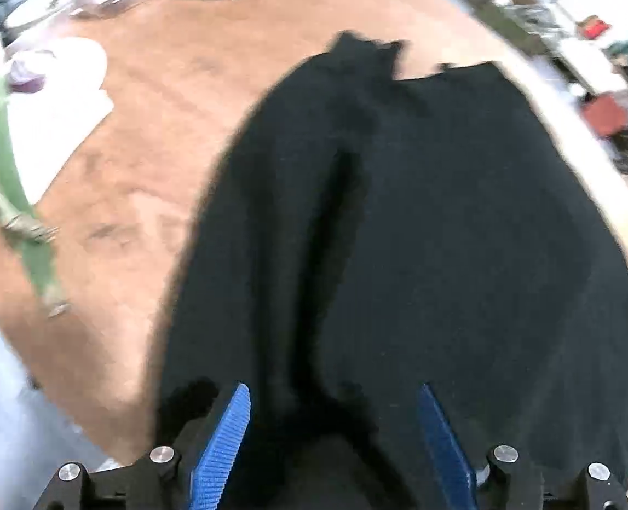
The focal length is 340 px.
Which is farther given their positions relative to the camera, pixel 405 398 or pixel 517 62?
pixel 517 62

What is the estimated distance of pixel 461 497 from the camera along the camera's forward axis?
61 mm

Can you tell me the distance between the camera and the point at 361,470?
6.15 inches

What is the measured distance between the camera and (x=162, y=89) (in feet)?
0.81

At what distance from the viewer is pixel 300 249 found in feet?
0.64

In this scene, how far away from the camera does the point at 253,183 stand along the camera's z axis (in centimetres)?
21.3

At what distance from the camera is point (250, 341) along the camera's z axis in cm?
17.7

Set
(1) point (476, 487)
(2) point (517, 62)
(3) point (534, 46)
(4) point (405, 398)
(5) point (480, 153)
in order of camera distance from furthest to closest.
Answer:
(3) point (534, 46) → (2) point (517, 62) → (5) point (480, 153) → (4) point (405, 398) → (1) point (476, 487)

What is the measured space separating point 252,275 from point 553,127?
0.49m

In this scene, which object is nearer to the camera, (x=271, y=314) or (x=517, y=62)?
(x=271, y=314)

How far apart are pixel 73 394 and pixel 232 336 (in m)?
0.11

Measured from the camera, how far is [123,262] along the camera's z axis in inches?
7.50

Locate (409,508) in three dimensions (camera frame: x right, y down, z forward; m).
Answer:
(0.054, 0.143, 0.150)

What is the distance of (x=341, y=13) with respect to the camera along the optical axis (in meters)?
0.34

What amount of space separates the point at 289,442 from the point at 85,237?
181 millimetres

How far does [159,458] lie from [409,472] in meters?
0.15

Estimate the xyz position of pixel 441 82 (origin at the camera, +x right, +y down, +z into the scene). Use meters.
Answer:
(0.122, -0.176, 0.292)

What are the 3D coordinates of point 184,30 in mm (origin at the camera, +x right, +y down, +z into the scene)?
(-135, -236, 279)

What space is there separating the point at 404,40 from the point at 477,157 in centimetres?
20.6

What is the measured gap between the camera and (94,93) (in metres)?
0.23

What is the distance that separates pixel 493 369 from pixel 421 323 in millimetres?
62

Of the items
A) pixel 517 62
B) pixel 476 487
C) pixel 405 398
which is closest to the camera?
pixel 476 487

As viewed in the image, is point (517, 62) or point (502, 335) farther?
point (517, 62)
